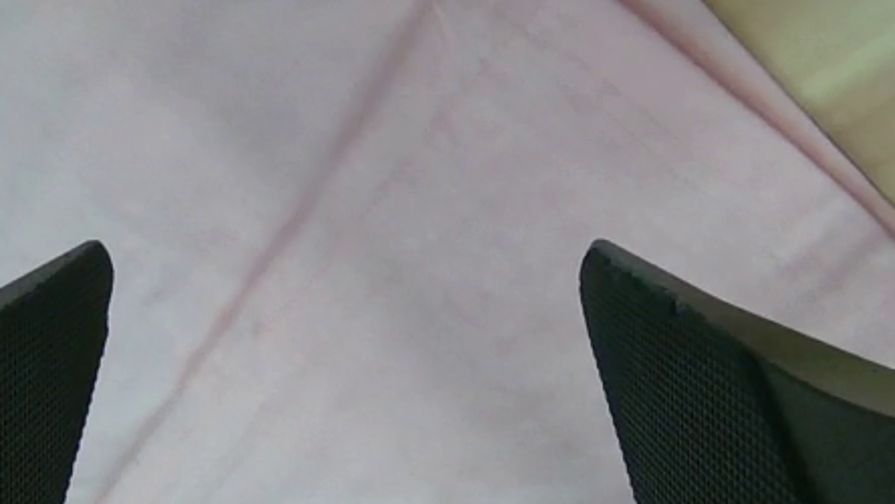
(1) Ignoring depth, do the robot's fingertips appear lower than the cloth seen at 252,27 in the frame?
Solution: yes
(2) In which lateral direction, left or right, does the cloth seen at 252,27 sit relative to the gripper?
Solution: left
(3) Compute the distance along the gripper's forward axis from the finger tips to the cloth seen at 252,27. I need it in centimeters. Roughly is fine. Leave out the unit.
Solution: 10
